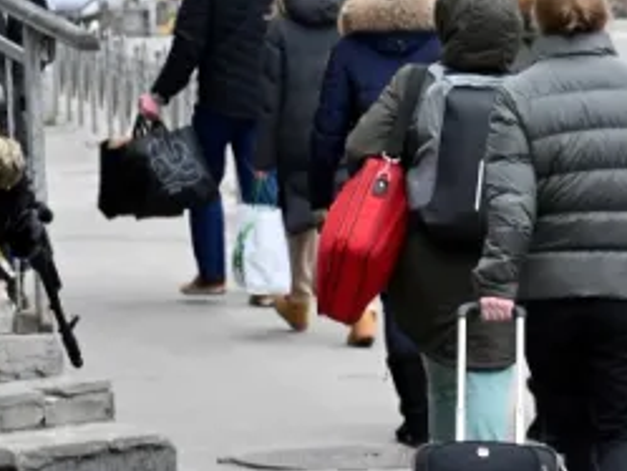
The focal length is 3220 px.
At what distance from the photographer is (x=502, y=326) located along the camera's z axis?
886cm

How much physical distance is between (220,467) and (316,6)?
377 centimetres

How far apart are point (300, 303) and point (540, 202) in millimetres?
6810

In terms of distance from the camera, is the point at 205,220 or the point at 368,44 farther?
the point at 205,220

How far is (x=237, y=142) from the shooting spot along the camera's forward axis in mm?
15815

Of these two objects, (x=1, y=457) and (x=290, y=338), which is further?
(x=290, y=338)

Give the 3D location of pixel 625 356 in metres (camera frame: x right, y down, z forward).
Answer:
(0.80, 0.31, 8.26)

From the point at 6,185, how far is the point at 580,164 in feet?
7.03

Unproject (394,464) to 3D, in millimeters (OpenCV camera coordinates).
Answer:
(275, 781, 10964)

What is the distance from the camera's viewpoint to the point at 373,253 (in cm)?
906

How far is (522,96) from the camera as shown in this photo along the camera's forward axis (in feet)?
26.8

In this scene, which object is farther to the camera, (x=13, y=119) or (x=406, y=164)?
(x=13, y=119)

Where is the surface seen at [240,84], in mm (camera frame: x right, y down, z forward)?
(-354, -732, 15617)

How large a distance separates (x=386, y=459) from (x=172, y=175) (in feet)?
13.2

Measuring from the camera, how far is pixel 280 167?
14.5m

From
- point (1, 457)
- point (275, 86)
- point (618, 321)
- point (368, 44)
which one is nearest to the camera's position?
point (618, 321)

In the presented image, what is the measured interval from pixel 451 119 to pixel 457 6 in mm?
369

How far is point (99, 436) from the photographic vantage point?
33.0 feet

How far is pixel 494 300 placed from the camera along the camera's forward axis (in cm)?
812

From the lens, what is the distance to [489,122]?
872 cm

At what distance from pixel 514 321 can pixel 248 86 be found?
7073mm

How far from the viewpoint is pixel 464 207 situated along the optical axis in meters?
8.93

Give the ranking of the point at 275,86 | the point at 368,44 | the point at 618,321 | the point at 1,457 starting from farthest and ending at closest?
the point at 275,86 > the point at 368,44 > the point at 1,457 > the point at 618,321
